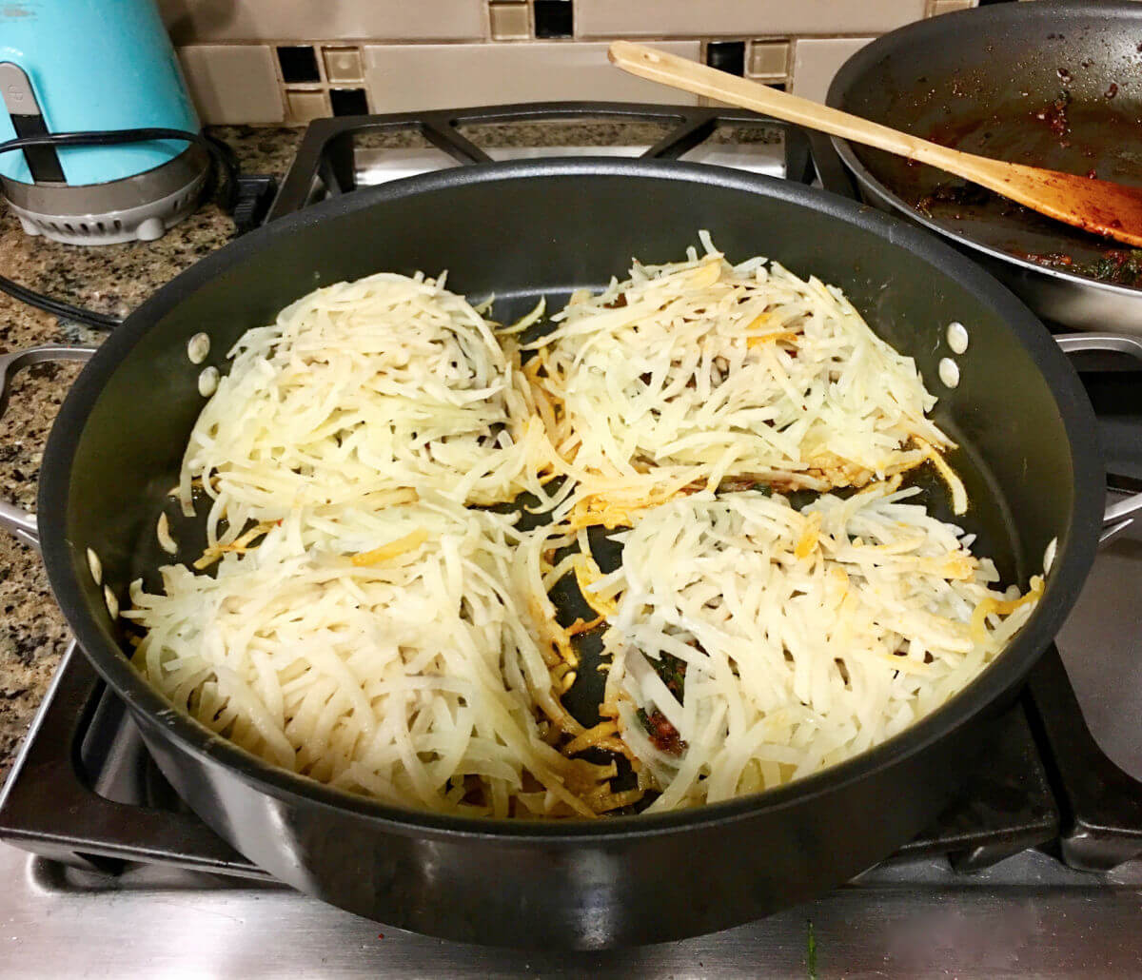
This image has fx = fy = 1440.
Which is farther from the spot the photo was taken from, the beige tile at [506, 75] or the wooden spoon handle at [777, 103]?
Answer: the beige tile
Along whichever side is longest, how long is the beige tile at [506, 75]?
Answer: approximately 156 millimetres
